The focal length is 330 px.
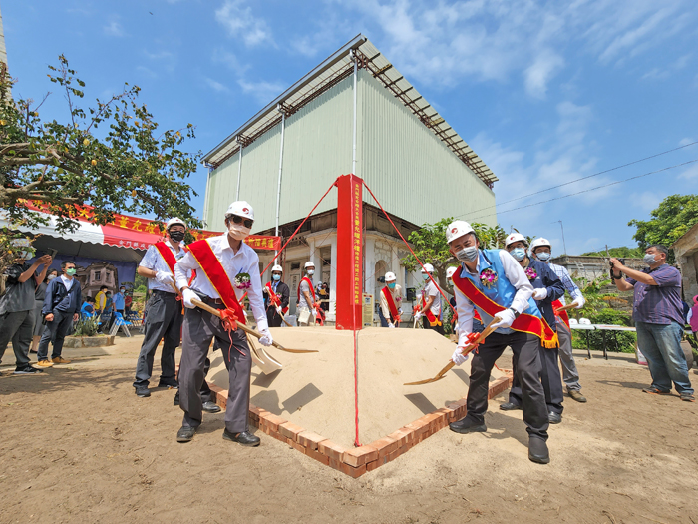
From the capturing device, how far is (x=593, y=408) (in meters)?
3.65

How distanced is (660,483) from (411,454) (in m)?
1.55

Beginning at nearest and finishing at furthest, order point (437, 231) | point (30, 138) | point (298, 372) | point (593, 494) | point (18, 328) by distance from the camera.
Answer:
point (593, 494) → point (298, 372) → point (30, 138) → point (18, 328) → point (437, 231)

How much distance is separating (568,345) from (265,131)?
675 inches

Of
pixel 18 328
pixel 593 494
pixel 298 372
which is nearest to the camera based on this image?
pixel 593 494

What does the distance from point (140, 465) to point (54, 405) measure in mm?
2026

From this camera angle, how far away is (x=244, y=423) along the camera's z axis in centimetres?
259

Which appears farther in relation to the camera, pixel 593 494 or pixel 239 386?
pixel 239 386

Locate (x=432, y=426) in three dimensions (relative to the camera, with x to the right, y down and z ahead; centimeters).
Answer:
(71, 140, 278)

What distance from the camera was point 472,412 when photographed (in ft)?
9.64

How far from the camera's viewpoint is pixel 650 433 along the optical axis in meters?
2.94

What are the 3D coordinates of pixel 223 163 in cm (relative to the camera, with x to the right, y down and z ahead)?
(-759, -599, 1988)

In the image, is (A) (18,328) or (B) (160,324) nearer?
(B) (160,324)

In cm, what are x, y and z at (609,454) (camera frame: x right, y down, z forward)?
(198, 146, 248)

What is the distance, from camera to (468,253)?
282 centimetres

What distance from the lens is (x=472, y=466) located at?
228cm

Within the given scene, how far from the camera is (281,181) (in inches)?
603

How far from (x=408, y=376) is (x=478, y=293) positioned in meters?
1.14

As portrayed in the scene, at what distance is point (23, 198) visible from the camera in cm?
432

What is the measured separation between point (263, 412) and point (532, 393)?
7.30ft

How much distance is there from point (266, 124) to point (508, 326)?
17.4m

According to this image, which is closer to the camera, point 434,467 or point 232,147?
point 434,467

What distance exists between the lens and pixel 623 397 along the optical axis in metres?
4.11
